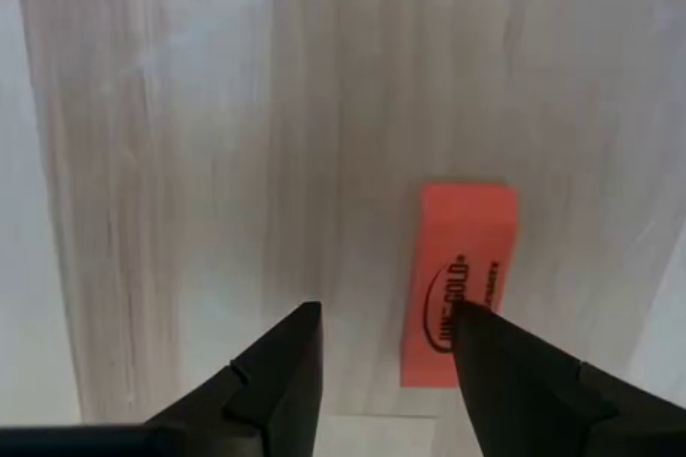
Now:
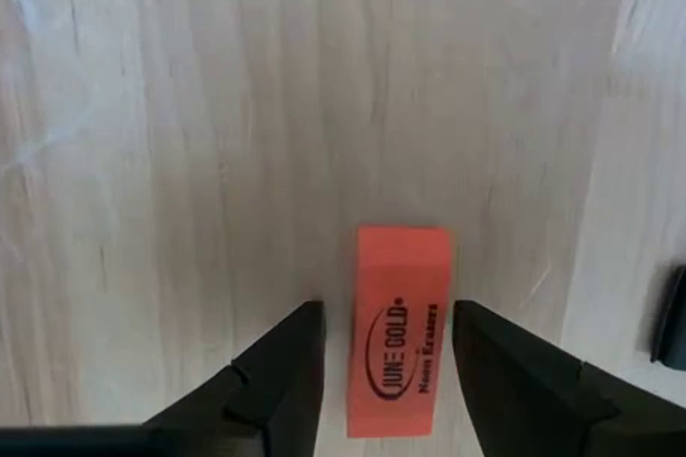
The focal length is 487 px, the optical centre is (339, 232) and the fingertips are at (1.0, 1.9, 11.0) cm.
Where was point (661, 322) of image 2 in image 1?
out of view
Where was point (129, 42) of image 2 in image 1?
out of view
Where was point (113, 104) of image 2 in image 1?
[238, 11]
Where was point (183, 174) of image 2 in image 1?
[301, 94]
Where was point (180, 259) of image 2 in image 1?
[289, 181]
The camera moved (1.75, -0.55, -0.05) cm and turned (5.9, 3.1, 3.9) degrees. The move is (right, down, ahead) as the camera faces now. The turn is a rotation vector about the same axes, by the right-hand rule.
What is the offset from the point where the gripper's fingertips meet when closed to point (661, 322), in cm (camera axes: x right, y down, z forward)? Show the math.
In image 1: out of view, so can't triangulate
Depth by eye ≈ 11.9 cm
Right of the camera = (x − centre x) × depth / focal length = (661 − 339) × 11.9 / 487 = 7.9 cm
Down from the camera = (y − centre y) × depth / focal length = (322 − 232) × 11.9 / 487 = 2.2 cm
Offset = (right, down, depth) − fingertips = (7.9, 2.2, 11.9) − (1.0, 1.9, 11.0) = (6.9, 0.3, 0.9) cm
Between the fingers? no
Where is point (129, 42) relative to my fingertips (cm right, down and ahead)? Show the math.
In image 1: out of view, so can't triangulate
Depth by eye ≈ 9.0 cm
Right of the camera = (x − centre x) × depth / focal length = (129 − 339) × 9.0 / 487 = -3.9 cm
Down from the camera = (y − centre y) × depth / focal length = (42 − 232) × 9.0 / 487 = -3.5 cm
Offset = (right, down, depth) − fingertips = (-3.9, -3.5, 9.0) − (1.0, 1.9, 11.0) = (-4.9, -5.4, -2.0) cm
Between the fingers? no
